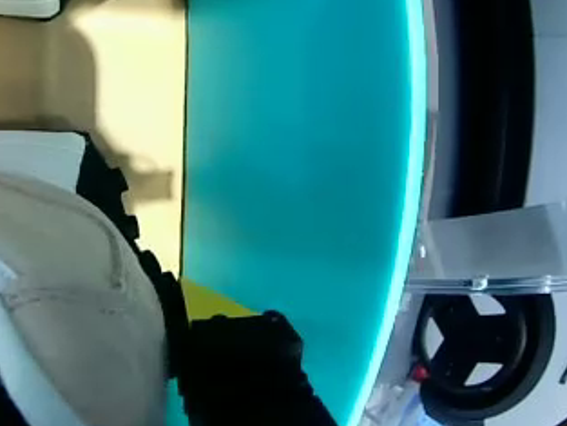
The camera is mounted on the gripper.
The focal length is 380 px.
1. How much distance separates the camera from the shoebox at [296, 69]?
Approximately 119 millimetres.
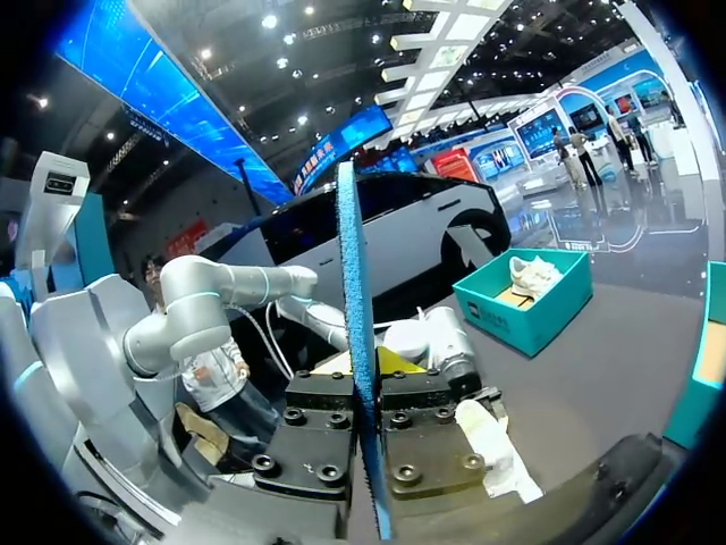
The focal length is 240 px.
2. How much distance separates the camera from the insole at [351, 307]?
Approximately 90 millimetres.
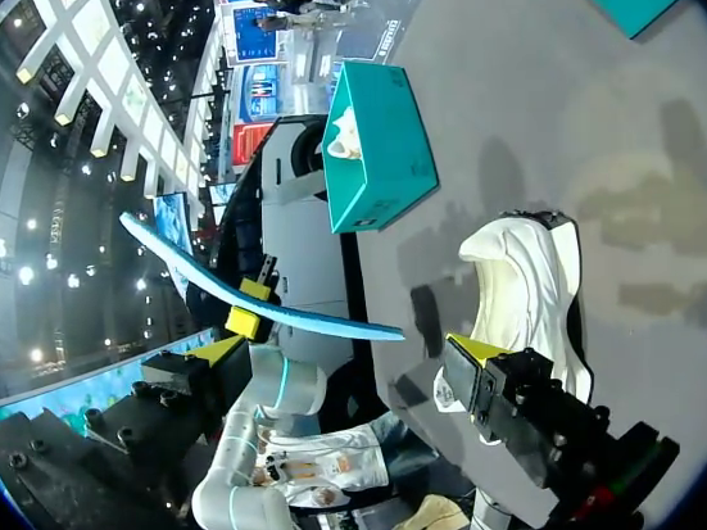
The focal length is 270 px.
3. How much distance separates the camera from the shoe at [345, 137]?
Approximately 641 millimetres.
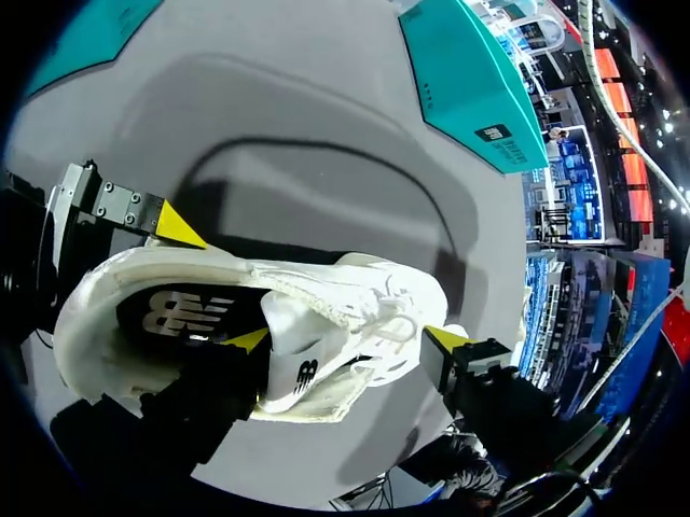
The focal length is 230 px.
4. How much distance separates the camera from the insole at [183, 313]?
Approximately 105 millimetres.
